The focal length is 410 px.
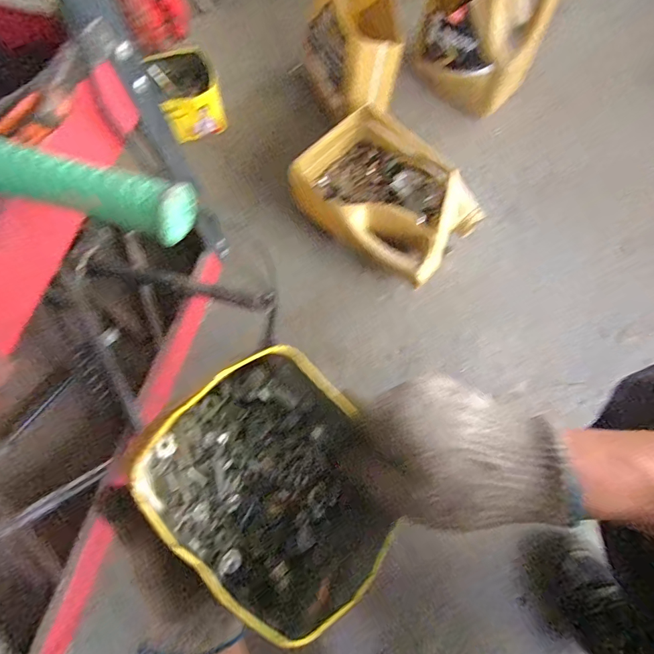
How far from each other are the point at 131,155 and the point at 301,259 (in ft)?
1.280

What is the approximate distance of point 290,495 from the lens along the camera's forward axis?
0.975 ft

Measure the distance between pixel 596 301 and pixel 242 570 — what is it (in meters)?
0.707

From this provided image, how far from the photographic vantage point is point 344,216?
2.175 feet

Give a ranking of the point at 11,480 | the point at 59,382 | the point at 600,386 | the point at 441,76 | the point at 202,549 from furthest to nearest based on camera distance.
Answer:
the point at 441,76 → the point at 600,386 → the point at 59,382 → the point at 11,480 → the point at 202,549

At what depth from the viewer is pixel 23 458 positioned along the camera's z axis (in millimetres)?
552

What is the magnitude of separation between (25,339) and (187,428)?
1.487 feet

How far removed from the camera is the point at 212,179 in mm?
813

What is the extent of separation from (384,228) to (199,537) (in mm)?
528

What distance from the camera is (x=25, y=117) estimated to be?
0.247 metres

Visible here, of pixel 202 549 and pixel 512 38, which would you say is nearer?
pixel 202 549

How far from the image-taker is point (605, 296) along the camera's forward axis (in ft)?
2.314

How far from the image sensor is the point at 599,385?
0.682 meters

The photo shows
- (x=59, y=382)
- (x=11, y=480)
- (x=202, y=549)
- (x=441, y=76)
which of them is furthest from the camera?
(x=441, y=76)

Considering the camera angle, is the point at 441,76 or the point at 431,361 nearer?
the point at 431,361

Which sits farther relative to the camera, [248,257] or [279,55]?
[279,55]

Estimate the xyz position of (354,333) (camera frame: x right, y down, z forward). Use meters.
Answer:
(0.048, 0.011, 0.710)

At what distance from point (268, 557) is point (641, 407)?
12.09 inches

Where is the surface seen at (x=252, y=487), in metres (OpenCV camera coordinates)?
(-0.053, 0.113, 0.290)

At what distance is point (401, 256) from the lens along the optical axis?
673 mm

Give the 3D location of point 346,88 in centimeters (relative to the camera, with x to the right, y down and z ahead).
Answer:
(3.5, -42.2, 73.2)

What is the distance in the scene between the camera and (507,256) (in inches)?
28.61

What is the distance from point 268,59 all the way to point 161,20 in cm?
23.6
